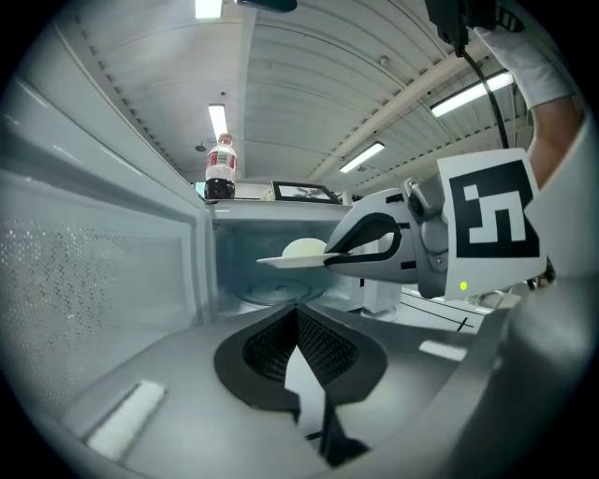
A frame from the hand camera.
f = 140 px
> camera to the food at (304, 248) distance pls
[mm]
~188mm
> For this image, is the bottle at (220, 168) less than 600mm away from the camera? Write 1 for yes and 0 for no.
1
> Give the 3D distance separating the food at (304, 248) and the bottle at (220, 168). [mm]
~214mm
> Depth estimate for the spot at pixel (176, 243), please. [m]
~0.13m
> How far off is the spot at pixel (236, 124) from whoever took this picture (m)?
~1.72m
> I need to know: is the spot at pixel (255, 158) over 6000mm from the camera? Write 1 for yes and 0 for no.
0
